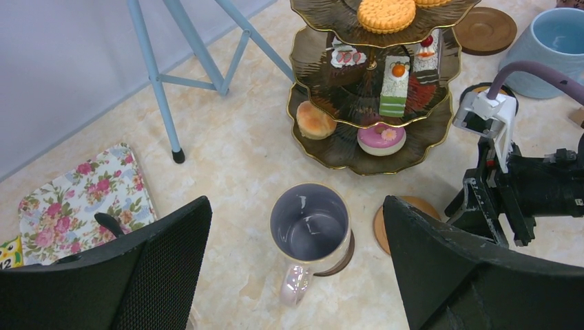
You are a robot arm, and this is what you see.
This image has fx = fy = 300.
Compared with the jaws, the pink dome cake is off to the right.
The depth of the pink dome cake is 41.7 centimetres.
